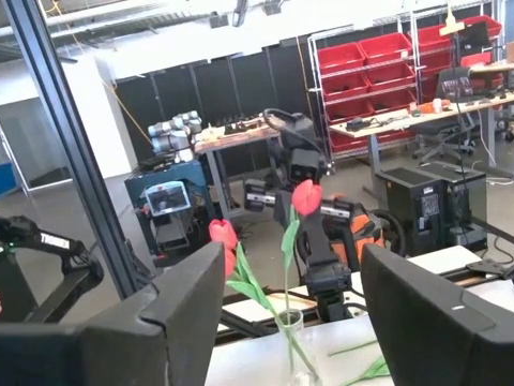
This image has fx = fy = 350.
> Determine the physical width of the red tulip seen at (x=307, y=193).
1.9 in
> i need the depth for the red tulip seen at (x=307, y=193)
18.9 in
